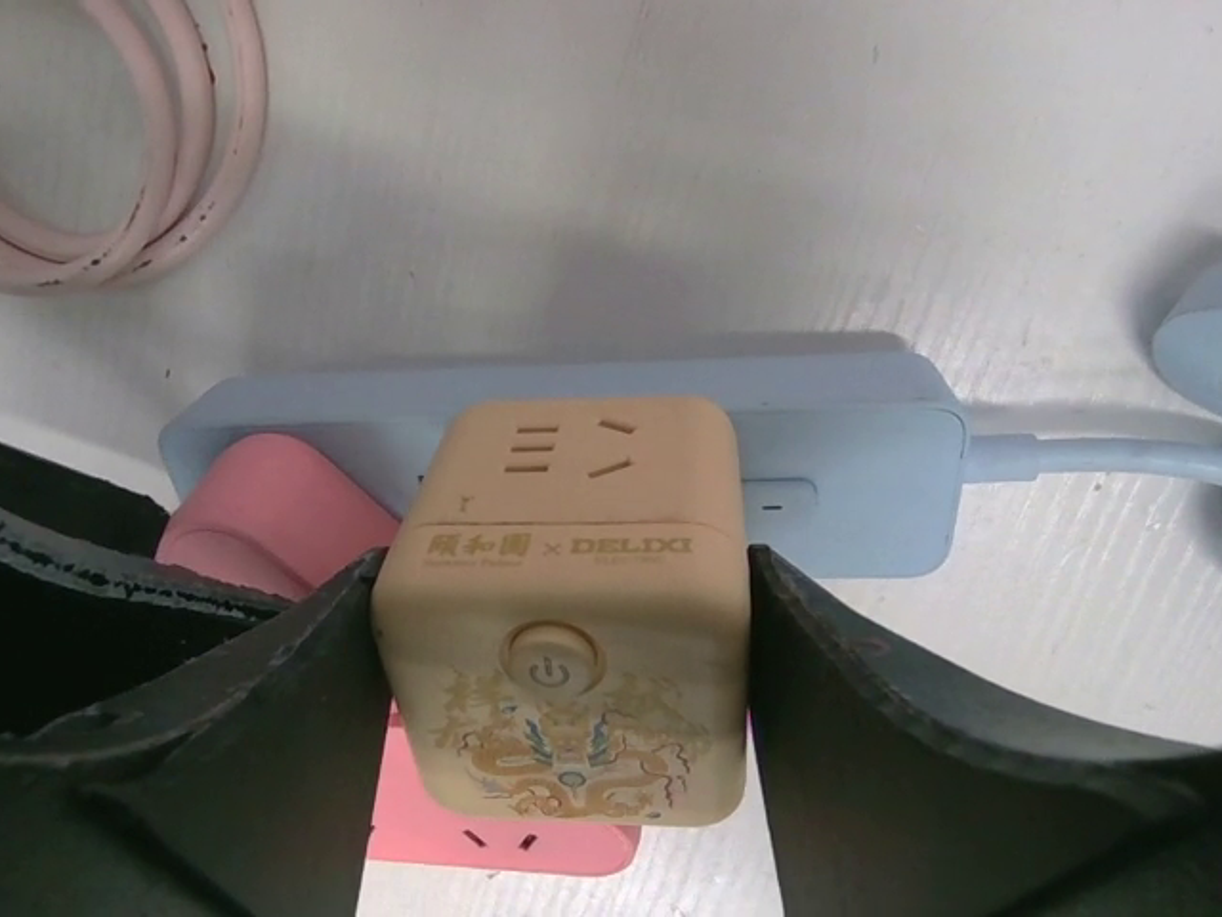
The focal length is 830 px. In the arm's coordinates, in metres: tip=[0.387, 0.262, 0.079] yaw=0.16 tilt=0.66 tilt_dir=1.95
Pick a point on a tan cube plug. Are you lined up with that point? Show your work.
Tan cube plug: pixel (560, 631)
Going straight down, the gripper lands at: (570, 564)
Gap right in the image ≈ 0.006 m
Gap up in the image ≈ 0.003 m
Image right, in the arm's axes = (cos(yaw), sin(yaw)) = (cos(0.16), sin(0.16)) = (0.987, 0.159)
Image up, in the arm's axes = (-sin(yaw), cos(yaw)) = (-0.159, 0.987)
Move = gap right × image right + gap up × image up = 0.006 × (0.987, 0.159) + 0.003 × (-0.159, 0.987) = (0.005, 0.004) m
Target = tip + move = (0.387, 0.262) + (0.005, 0.004) = (0.392, 0.266) m
Length of the move = √(0.005² + 0.004²) = 0.006 m
Lined up (within 0.02 m)? 0.006 < 0.02, so yes
